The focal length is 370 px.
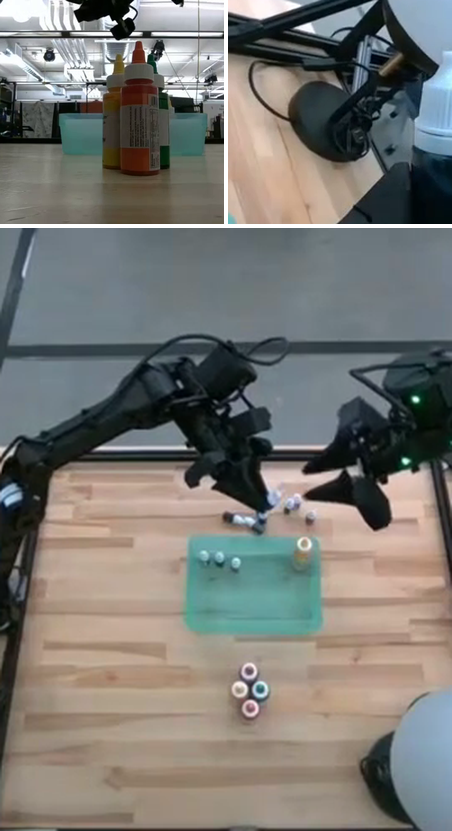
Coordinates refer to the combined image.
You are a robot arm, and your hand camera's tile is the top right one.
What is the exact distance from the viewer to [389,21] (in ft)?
1.528

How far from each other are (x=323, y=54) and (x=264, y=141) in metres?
0.253

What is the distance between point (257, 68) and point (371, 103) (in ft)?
0.640

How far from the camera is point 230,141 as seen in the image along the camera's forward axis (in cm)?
51.6

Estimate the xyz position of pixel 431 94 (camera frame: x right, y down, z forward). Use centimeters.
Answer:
(2.3, -0.5, 8.8)

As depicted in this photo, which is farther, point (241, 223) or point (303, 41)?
point (303, 41)

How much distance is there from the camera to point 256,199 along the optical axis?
0.484 metres

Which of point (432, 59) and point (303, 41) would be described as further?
point (303, 41)

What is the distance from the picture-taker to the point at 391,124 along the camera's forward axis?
92.99 inches

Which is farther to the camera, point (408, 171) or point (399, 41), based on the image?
point (399, 41)

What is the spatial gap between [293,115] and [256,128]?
6.6 cm

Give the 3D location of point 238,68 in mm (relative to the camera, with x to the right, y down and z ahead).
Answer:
(-152, -68, 605)

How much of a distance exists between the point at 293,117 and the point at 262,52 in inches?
5.10

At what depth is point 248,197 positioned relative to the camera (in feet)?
1.577

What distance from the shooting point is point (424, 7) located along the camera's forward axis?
16.70 inches

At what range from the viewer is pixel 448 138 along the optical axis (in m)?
0.084

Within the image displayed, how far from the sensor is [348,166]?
24.31 inches
